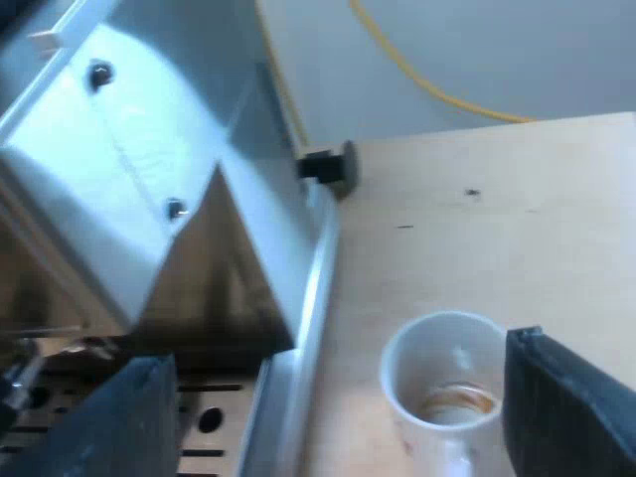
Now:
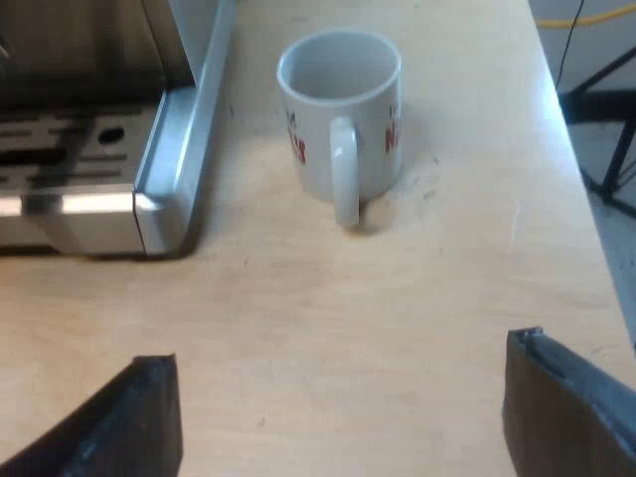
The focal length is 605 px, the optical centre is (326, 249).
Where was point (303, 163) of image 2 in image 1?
[410, 456]
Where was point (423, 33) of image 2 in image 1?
[536, 251]
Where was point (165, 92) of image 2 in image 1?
[264, 363]
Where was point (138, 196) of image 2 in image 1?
out of view
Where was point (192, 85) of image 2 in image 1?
[293, 350]
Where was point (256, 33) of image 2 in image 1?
[357, 248]
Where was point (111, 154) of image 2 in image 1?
[212, 448]
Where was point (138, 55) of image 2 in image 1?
[240, 328]
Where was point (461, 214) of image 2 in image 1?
out of view
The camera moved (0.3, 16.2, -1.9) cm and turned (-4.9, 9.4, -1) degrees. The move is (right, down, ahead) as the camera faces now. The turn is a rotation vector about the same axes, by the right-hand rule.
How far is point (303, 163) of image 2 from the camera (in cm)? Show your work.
Same point in image 1: (410, 456)
Lens distortion: small
With the camera's turn undone = (410, 456) rotated by (4.9, -9.4, 1) degrees = (306, 399)
Parallax in y = 399 − 163 = 236 px
Pixels from centre = 399 − 249 = 150 px
Depth = (focal length × move down − pixels from centre × move ahead) ÷ parallax = (605 × 16.2 − 150 × (-1.9)) ÷ 236 = (9801 − (-285)) ÷ 236 = 10086 ÷ 236 = 42.7 cm
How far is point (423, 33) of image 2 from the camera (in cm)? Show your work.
Same point in image 1: (536, 251)
Lens distortion: small
With the camera's turn undone = (536, 251) rotated by (4.9, -9.4, 1) degrees = (431, 203)
Parallax in y = 203 − 33 = 170 px
Pixels from centre = 203 − 249 = -46 px
Depth = (focal length × move down − pixels from centre × move ahead) ÷ parallax = (605 × 16.2 − (-46) × (-1.9)) ÷ 170 = (9801 − 87.4) ÷ 170 = 9713.6 ÷ 170 = 57.1 cm
